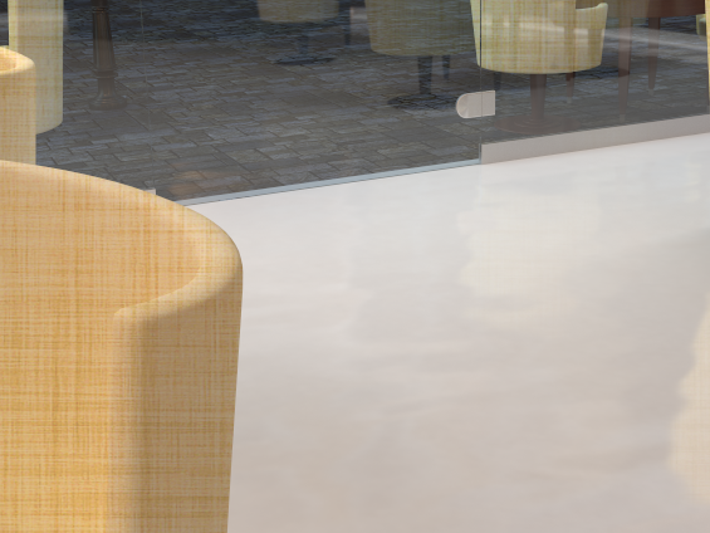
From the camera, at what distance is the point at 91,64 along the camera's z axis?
458 cm

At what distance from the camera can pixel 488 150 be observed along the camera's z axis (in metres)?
5.49

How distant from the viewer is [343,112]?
16.8ft

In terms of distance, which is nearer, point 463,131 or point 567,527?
point 567,527

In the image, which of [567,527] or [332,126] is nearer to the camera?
[567,527]

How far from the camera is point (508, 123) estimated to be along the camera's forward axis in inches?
217

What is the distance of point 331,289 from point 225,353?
2779mm

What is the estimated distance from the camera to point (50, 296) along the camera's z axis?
1562mm

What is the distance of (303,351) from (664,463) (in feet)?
3.69

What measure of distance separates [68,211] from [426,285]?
8.19 ft

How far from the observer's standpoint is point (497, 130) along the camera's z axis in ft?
18.0

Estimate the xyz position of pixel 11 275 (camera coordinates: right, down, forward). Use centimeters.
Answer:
(-49, 1, 157)

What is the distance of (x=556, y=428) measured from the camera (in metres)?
2.94

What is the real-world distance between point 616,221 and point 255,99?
1632 mm

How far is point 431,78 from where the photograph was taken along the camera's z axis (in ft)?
17.3

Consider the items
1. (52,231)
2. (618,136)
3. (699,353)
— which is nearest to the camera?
(52,231)

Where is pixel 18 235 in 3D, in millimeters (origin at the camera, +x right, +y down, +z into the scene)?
(-478, -43, 1554)

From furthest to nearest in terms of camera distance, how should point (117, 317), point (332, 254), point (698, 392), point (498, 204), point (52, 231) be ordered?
point (498, 204) → point (332, 254) → point (698, 392) → point (52, 231) → point (117, 317)

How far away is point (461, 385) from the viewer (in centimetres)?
318

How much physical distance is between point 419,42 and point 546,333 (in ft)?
6.88

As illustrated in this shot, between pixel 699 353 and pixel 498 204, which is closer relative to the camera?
pixel 699 353

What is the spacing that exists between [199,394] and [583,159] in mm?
4702

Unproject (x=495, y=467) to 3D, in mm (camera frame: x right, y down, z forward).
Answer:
(336, 480, 2759)
